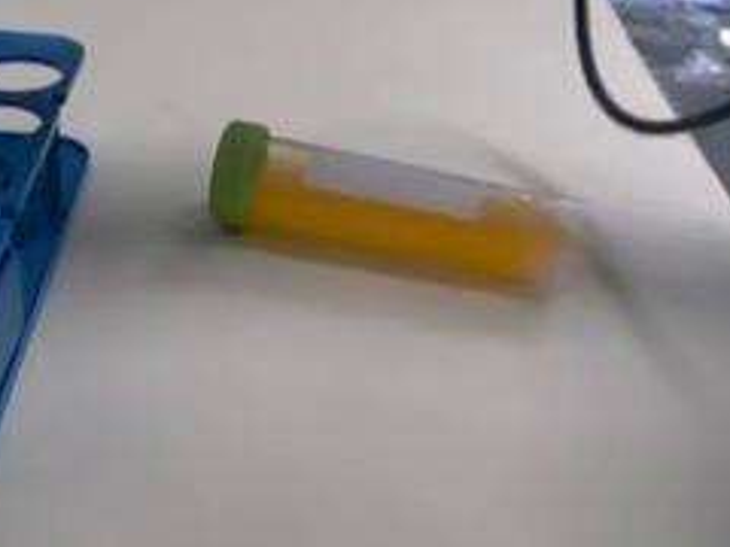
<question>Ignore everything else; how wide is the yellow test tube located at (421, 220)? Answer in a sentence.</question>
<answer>A grasp on the yellow test tube located at (421, 220) requires a jaw opening of about 3.2 centimeters.</answer>
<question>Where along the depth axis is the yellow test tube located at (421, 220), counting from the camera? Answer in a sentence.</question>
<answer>Relative to the camera, the yellow test tube located at (421, 220) sits at a depth of 37.4 centimeters.</answer>
